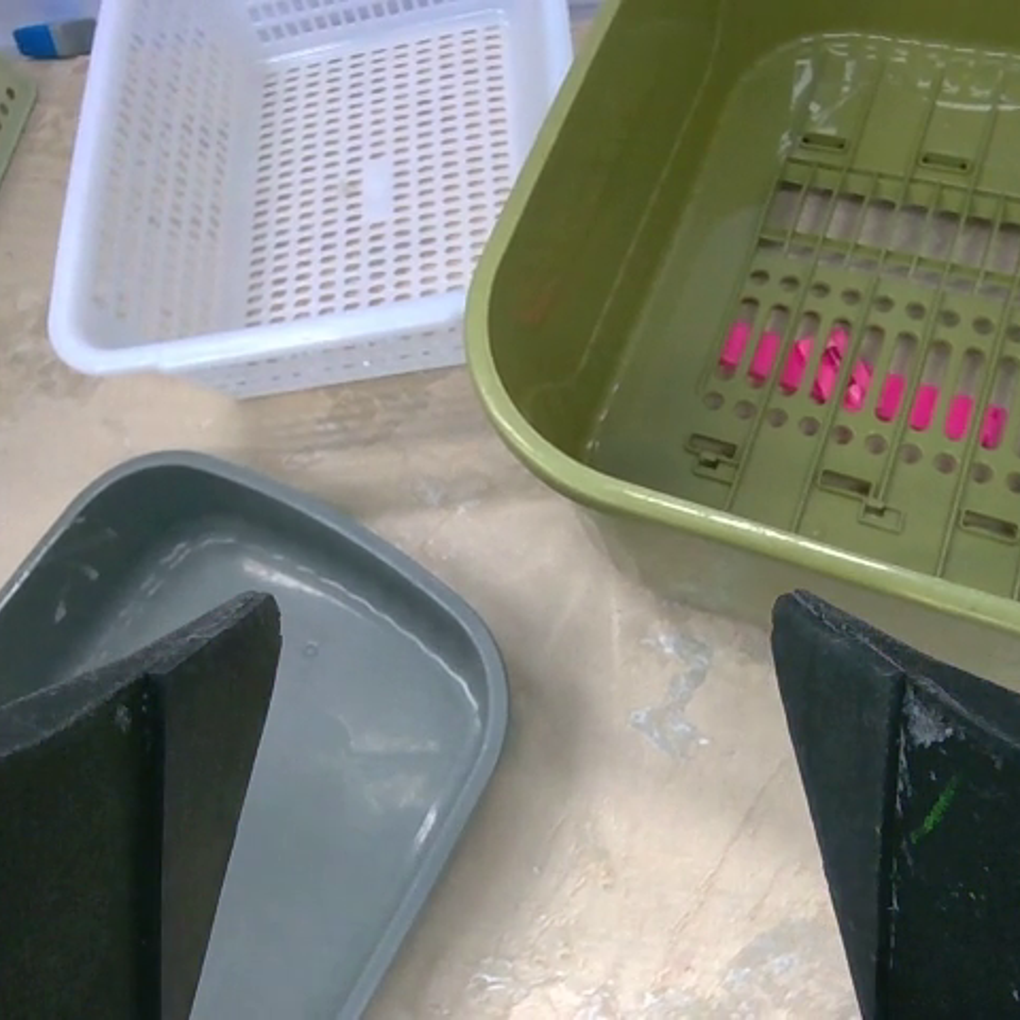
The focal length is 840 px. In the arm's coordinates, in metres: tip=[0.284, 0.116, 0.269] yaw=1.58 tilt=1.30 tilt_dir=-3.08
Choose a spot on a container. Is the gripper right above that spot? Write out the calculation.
Container: at (385, 721)
Going straight down, the gripper lands at: (637, 772)
Error right in the image ≈ -0.121 m
Error up in the image ≈ 0.027 m
Image right, in the arm's axes = (cos(yaw), sin(yaw)) = (cos(1.58), sin(1.58)) = (-0.009, 1.000)
Image up, in the arm's axes = (-sin(yaw), cos(yaw)) = (-1.000, -0.009)
Move = error right · image right + error up · image up = -0.121 · (-0.009, 1.000) + 0.027 · (-1.000, -0.009) = (-0.026, -0.121) m
Target = tip + move = (0.284, 0.116) + (-0.026, -0.121) = (0.258, -0.005) m
Length of the move = √((-0.026)² + (-0.121)²) = 0.124 m
Lined up (within 0.02 m)? 0.124 ≥ 0.02, so no
